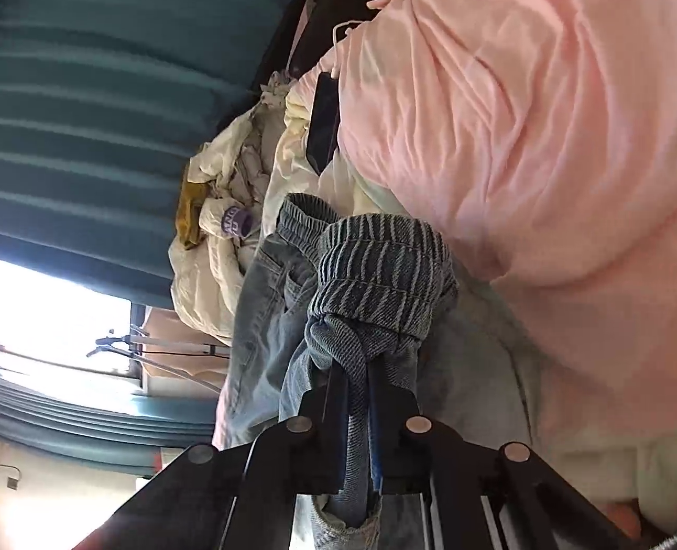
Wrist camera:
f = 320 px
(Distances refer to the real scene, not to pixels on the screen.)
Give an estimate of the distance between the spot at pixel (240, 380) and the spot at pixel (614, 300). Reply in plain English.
The straight-line distance between the spot at pixel (240, 380) and the spot at pixel (614, 300) is 0.512 meters.

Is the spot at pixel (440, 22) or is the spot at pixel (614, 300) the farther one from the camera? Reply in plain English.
Between the spot at pixel (440, 22) and the spot at pixel (614, 300), the one lying at greater depth is the spot at pixel (440, 22).

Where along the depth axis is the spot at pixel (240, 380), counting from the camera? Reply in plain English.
The depth of the spot at pixel (240, 380) is 0.497 meters.

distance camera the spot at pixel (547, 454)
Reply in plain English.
Judging by eye, the spot at pixel (547, 454) is 0.141 meters from the camera.

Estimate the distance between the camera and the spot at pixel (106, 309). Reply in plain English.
Looking through the camera, the spot at pixel (106, 309) is about 1.427 meters away.

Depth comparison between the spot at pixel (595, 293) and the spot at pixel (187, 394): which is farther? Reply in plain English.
Seen from the camera, of the spot at pixel (595, 293) and the spot at pixel (187, 394) the further one is the spot at pixel (187, 394).

